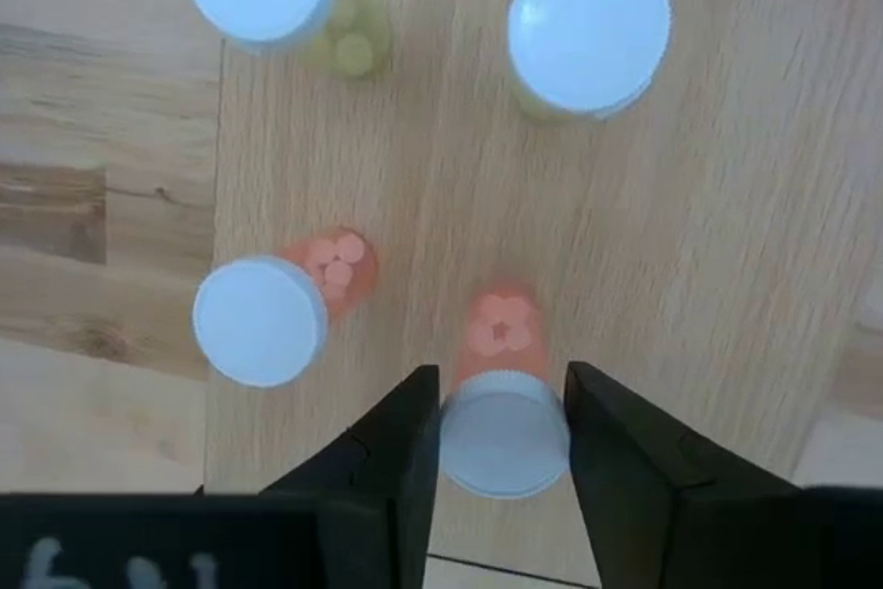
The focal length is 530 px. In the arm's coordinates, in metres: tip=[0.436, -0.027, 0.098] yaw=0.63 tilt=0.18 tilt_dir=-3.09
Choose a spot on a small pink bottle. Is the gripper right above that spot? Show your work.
Small pink bottle: pixel (504, 427)
Where the gripper would land: (497, 388)
Offset right in the picture ≈ 0.003 m
Offset up in the picture ≈ -0.001 m
Picture right, in the arm's axes = (cos(yaw), sin(yaw)) = (cos(0.63), sin(0.63)) = (0.808, 0.589)
Picture up, in the arm's axes = (-sin(yaw), cos(yaw)) = (-0.589, 0.808)
Move = offset right * picture right + offset up * picture up = 0.003 * (0.808, 0.589) + (-0.001) * (-0.589, 0.808) = (0.003, 0.001) m
New position = tip + move = (0.436, -0.027) + (0.003, 0.001) = (0.439, -0.026) m
Length of the move = sqrt(0.003^2 + 0.001^2) = 0.003 m
Lined up (within 0.02 m)? 0.003 < 0.02, so yes
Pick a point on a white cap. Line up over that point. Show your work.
White cap: pixel (262, 313)
Where the gripper would land: (497, 388)
Offset right in the picture ≈ -0.046 m
Offset up in the picture ≈ 0.016 m
Picture right, in the arm's axes = (cos(yaw), sin(yaw)) = (cos(0.63), sin(0.63)) = (0.808, 0.589)
Picture up, in the arm's axes = (-sin(yaw), cos(yaw)) = (-0.589, 0.808)
Move = offset right * picture right + offset up * picture up = -0.046 * (0.808, 0.589) + 0.016 * (-0.589, 0.808) = (-0.047, -0.014) m
New position = tip + move = (0.436, -0.027) + (-0.047, -0.014) = (0.389, -0.041) m
Length of the move = sqrt((-0.047)^2 + (-0.014)^2) = 0.049 m
Lined up before moving (within 0.02 m)? 0.049 >= 0.02, so no
